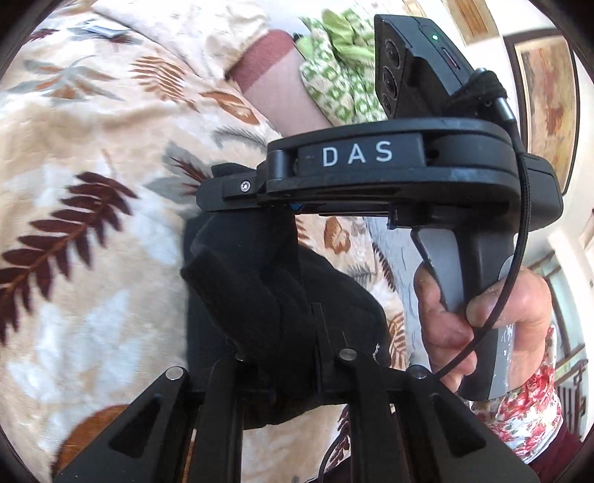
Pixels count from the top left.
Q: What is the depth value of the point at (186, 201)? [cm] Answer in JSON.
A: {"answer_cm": 19.8}
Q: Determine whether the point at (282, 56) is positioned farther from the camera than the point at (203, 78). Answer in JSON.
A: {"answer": true}
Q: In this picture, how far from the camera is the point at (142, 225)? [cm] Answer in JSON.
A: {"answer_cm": 14.6}
